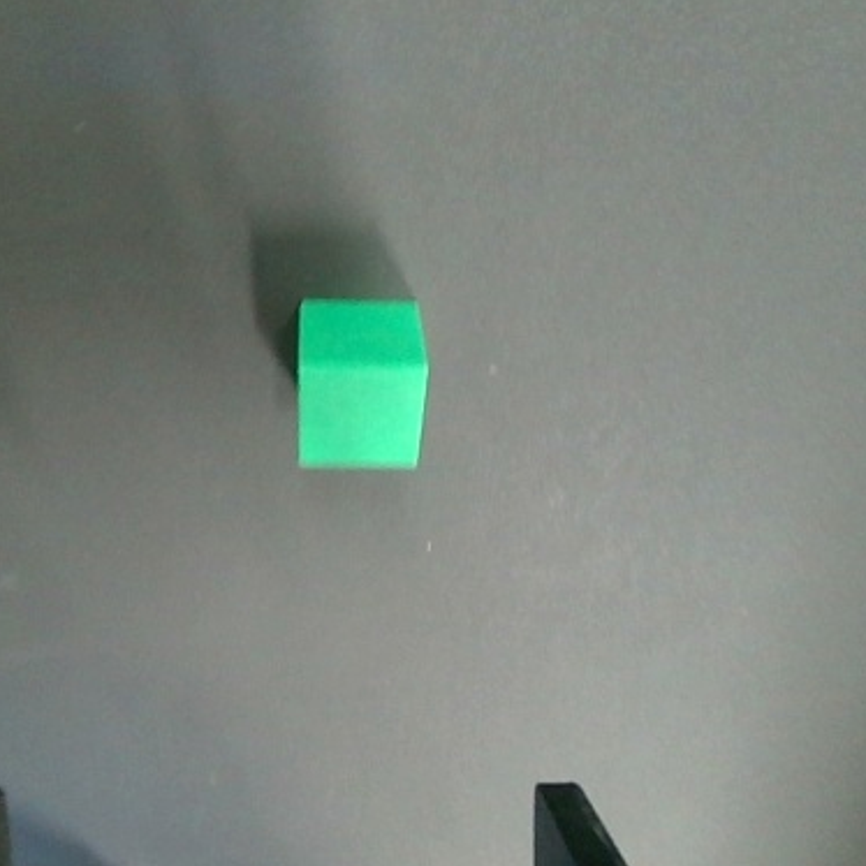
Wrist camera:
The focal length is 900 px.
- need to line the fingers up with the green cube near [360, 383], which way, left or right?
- The green cube near [360, 383]? right.
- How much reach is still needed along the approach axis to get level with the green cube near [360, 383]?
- 8.4 centimeters from the fingertips.
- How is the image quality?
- The image is slightly soft and grainy, with dim, uneven lighting.
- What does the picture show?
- It shows a green block casting a shadow on a grey surface, with dark gripper tips partly visible along the bottom.
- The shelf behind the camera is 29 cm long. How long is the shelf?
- The shelf is 29 cm long.
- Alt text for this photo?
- A bright green block sits on a plain grey surface, with dark gripper parts at the bottom edge.
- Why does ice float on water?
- Ice floats because it is less dense than liquid water.
